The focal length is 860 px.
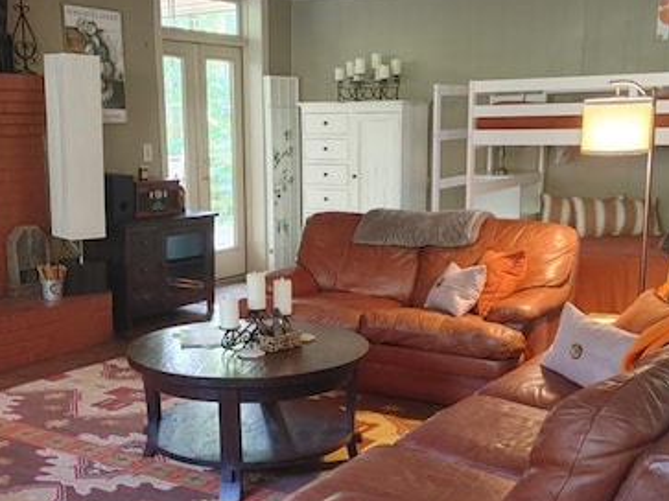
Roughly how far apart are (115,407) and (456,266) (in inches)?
71.7

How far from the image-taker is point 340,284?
476cm

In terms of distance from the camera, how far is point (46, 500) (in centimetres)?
299

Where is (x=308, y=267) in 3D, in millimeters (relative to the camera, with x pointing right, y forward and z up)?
(-150, 4889, -102)

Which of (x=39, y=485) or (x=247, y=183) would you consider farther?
(x=247, y=183)

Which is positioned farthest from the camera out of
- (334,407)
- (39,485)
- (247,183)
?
(247,183)

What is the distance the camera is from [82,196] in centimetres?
517

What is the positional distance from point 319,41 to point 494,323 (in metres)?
4.38

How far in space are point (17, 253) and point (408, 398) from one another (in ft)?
8.69

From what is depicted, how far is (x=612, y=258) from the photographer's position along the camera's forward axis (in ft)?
17.2

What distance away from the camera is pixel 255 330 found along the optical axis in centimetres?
333

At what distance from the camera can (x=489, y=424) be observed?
8.74ft

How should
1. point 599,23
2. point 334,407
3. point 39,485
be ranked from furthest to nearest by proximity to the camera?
1. point 599,23
2. point 334,407
3. point 39,485

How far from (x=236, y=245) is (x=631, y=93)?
11.7 feet

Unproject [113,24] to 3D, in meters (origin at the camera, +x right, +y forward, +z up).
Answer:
(-1.52, 5.92, 1.54)

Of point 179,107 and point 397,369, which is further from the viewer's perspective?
point 179,107

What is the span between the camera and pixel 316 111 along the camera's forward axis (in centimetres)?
715

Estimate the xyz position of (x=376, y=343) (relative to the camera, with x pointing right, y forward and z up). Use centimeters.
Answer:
(20, 409, -45)

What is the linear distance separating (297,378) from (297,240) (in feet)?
15.9

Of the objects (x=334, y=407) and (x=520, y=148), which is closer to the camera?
(x=334, y=407)

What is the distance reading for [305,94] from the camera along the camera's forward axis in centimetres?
775

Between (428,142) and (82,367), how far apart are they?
3.63 meters

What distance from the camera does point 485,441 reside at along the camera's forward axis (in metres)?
2.52
